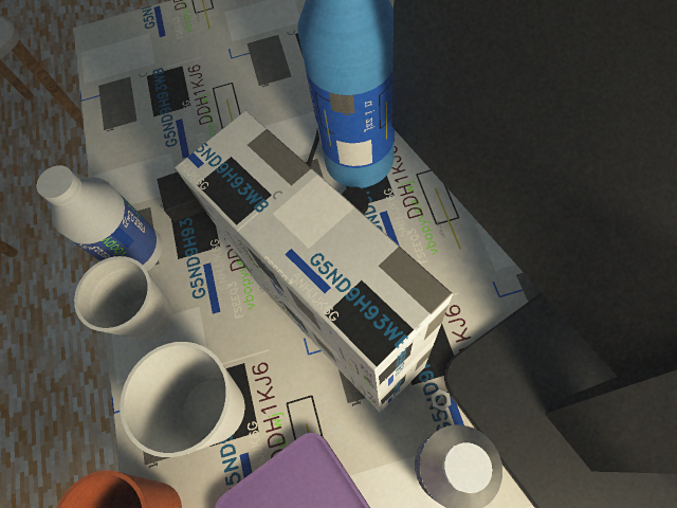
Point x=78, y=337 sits 130.6 centimetres from the camera.
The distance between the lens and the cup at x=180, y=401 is 47.1 centimetres.
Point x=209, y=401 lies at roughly 47.7 centimetres from the camera.
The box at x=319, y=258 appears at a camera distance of 28.5 centimetres.
